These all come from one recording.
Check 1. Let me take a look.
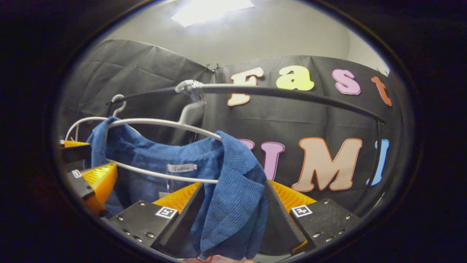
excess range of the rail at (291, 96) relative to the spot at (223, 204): 24 millimeters
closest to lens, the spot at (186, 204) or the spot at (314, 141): The spot at (186, 204)
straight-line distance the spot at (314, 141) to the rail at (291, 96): 381 millimeters
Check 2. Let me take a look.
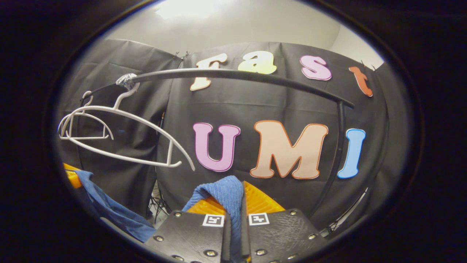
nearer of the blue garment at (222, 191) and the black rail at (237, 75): The blue garment
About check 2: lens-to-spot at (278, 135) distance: 463 millimeters
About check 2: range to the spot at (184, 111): 698 millimeters
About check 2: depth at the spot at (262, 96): 519 millimeters
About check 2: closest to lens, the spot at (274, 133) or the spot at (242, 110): The spot at (274, 133)
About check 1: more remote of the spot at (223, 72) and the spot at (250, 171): The spot at (223, 72)
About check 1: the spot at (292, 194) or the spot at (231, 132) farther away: The spot at (231, 132)
